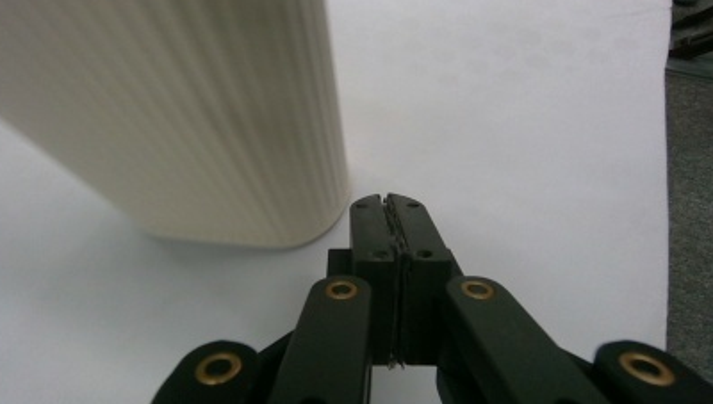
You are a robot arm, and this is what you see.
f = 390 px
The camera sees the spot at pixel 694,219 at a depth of 74.6 centimeters.
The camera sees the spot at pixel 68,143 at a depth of 10.8 centimeters.
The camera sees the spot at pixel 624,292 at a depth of 14.1 centimeters.
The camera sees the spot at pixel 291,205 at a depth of 13.1 centimeters.
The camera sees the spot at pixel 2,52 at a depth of 8.2 centimeters.
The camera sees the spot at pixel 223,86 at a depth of 8.5 centimeters.
